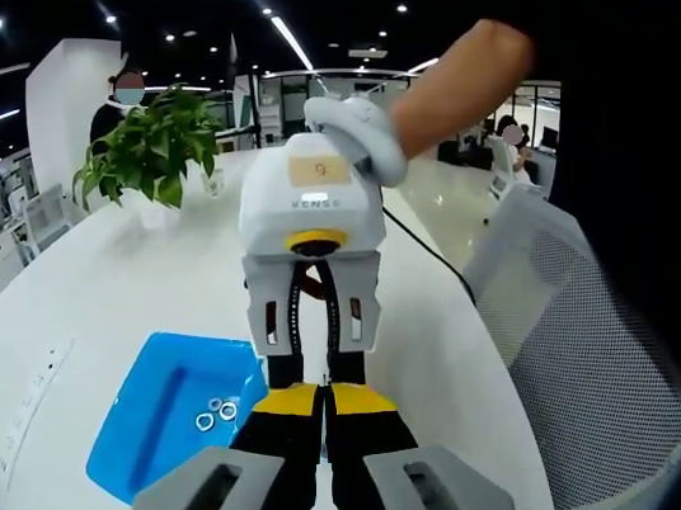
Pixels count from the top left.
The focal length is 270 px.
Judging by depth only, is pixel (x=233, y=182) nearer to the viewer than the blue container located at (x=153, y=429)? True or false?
false
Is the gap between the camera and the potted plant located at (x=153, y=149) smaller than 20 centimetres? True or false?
false
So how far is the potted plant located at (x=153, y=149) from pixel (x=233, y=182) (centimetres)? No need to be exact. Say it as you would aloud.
fifty centimetres
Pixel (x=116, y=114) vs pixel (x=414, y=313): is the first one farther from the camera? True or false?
true
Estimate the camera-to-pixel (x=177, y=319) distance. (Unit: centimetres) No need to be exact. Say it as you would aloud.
thirty centimetres
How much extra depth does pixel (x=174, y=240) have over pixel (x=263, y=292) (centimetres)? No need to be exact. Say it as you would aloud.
thirty-four centimetres
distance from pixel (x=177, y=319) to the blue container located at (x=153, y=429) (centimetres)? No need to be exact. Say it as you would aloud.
seventeen centimetres
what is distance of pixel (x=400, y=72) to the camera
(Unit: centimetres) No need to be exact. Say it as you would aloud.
five hundred nine centimetres
